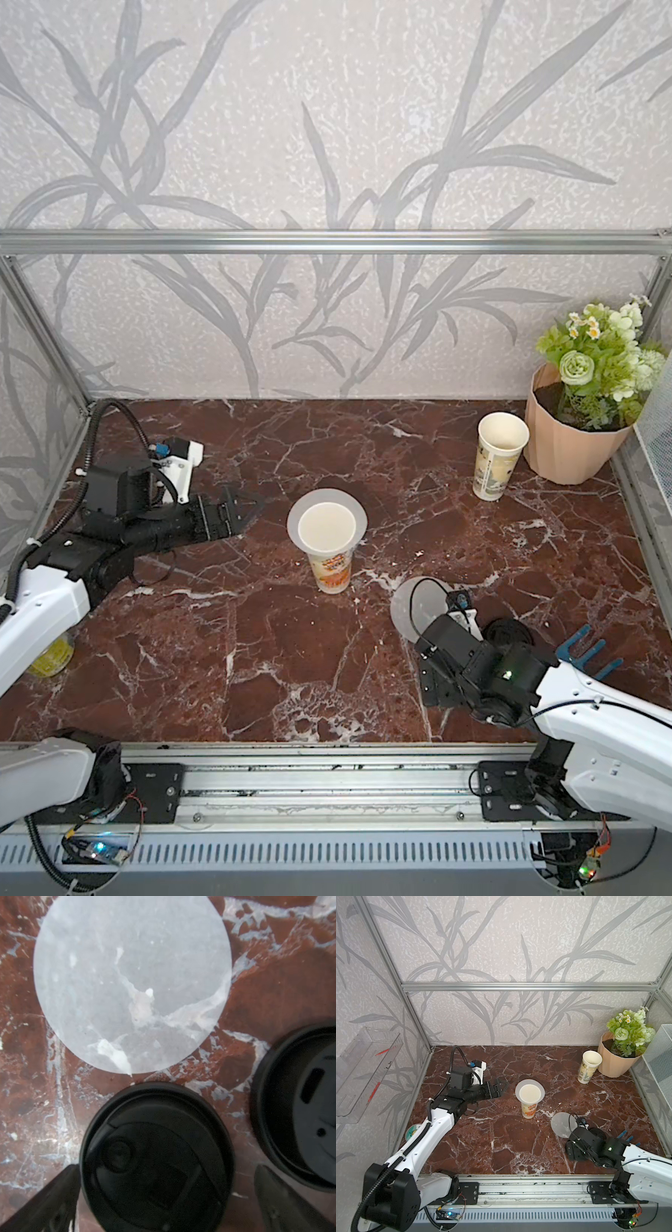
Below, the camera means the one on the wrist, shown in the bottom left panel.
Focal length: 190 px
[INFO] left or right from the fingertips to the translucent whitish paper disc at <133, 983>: Left
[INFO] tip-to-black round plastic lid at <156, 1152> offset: Left 0.006 m, up 0.005 m, forward 0.007 m
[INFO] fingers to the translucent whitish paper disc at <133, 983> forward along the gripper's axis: 0.062 m
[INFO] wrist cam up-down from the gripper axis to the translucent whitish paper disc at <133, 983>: Up 0.078 m
